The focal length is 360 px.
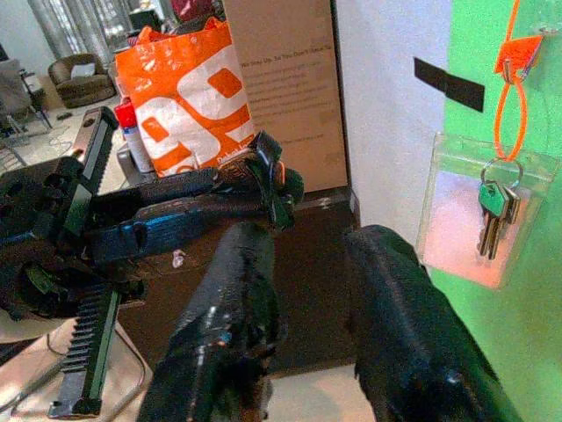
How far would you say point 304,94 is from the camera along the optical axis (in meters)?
0.594

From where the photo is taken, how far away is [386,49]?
37.1 centimetres

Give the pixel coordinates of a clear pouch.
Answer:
(465, 220)

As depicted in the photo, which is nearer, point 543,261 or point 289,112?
point 543,261

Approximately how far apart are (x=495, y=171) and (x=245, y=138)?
61.4cm

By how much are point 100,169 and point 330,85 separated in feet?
1.656

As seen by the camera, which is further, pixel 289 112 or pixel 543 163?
pixel 289 112

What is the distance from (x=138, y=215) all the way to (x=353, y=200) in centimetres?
56.1

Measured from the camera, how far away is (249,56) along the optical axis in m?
0.566

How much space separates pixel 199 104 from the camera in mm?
730

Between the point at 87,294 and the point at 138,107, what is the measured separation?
2.374 feet

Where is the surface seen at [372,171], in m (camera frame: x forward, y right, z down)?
(0.512, 0.136, -0.052)

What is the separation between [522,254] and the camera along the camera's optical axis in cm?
21.3

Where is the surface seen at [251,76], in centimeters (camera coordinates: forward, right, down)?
(58.0, -4.6, -21.7)

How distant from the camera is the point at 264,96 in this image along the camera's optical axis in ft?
1.956

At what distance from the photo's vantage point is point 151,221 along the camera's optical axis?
116 millimetres

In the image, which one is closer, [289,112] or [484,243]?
[484,243]

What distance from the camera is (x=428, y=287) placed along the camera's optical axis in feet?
0.227
